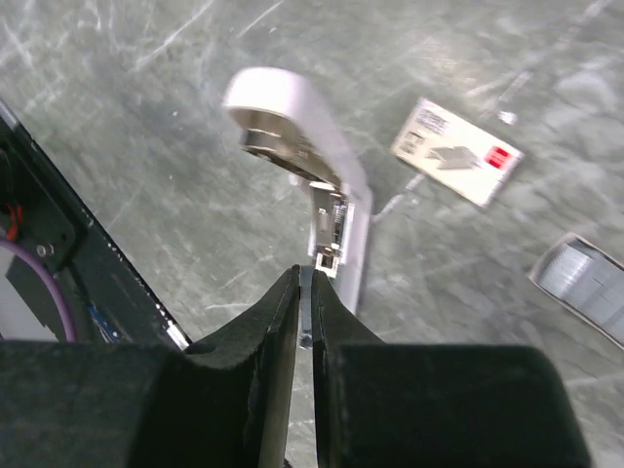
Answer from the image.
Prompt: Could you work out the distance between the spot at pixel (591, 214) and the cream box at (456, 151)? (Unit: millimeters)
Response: I get 71 mm.

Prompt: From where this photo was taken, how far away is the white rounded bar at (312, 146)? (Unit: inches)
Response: It's roughly 5.4 in from the lens.

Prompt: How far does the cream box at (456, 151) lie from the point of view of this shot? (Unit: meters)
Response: Its depth is about 0.185 m.

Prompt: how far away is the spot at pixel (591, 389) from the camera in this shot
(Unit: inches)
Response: The depth is 7.6 in.

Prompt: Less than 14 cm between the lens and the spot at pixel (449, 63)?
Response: no

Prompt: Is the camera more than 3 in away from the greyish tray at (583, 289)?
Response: yes

